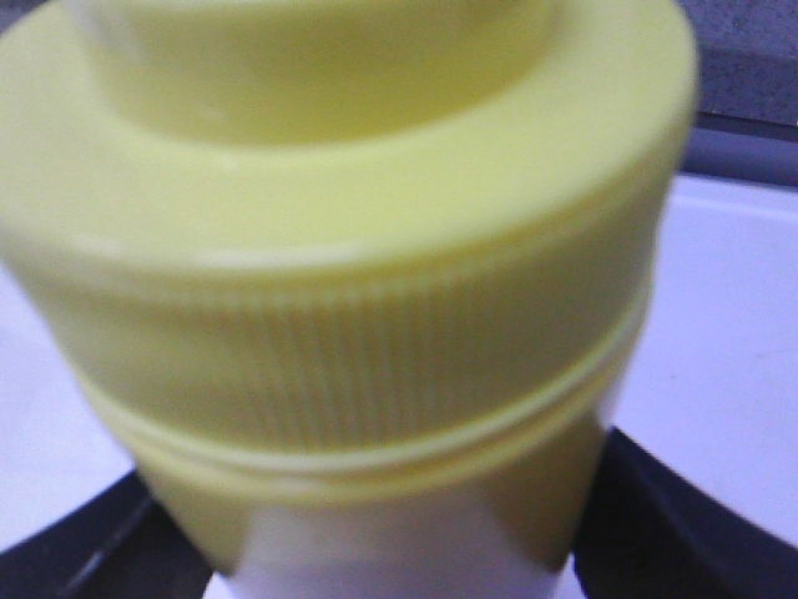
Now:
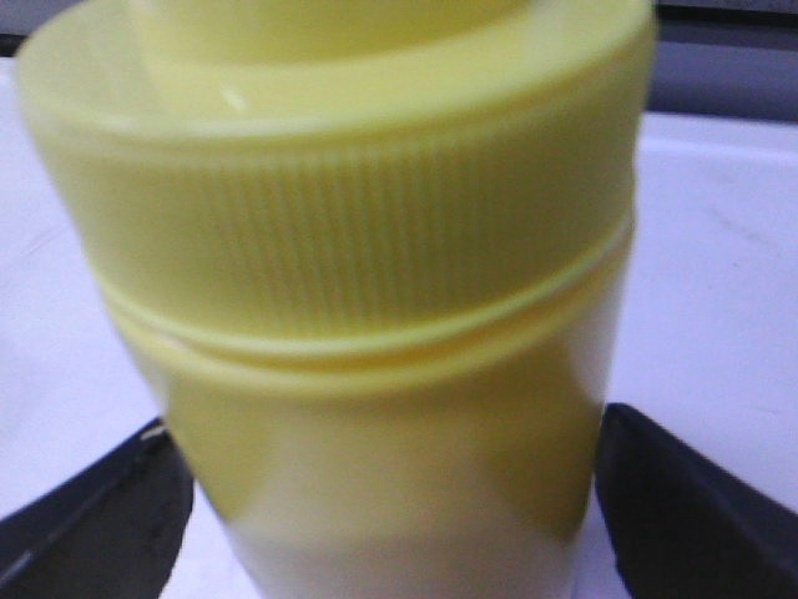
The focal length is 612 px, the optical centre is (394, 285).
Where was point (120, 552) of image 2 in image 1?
on the gripper
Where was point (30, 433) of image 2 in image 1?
[38, 406]
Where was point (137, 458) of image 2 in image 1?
on the gripper
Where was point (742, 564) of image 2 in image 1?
on the gripper
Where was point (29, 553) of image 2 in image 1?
on the gripper
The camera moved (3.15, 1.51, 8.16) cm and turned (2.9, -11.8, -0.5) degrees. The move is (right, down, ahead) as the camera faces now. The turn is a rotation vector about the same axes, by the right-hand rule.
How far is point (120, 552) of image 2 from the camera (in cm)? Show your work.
In image 1: it moves with the camera, so can't triangulate
Depth by eye ≈ 8.7 cm
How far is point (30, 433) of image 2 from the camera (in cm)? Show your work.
In image 1: (38, 406)
Lens distortion: small
Without the rotation = (38, 406) rotated by (-2.9, 11.8, 0.5) degrees = (187, 424)
Parallax in x = 187 - 30 = 157 px
Pixels from centre = 187 - 394 = -207 px
Depth = (focal length * move right - pixels from centre * move ahead) / parallax = (612 * 3.15 - (-207) * 8.16) / 157 = (1927.8 - (-1689.12)) / 157 = 3616.92 / 157 = 23.0 cm
